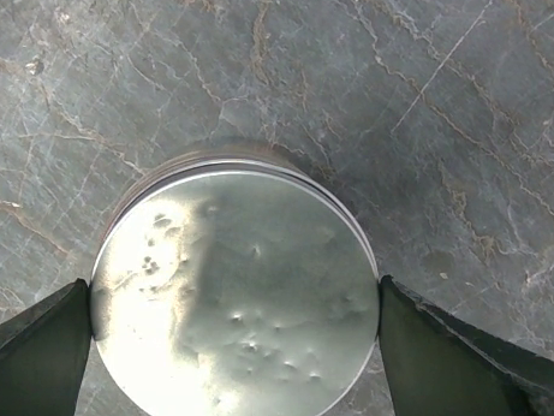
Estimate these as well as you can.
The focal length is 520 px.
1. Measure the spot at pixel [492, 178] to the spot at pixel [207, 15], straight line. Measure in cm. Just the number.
13.2
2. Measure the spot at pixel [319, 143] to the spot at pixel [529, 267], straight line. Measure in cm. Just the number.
10.8
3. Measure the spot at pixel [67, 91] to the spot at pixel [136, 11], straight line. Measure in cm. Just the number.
4.1
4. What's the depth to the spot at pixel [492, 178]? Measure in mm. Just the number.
221
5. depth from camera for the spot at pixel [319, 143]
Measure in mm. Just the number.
212
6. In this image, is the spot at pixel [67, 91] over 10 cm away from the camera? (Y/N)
Y
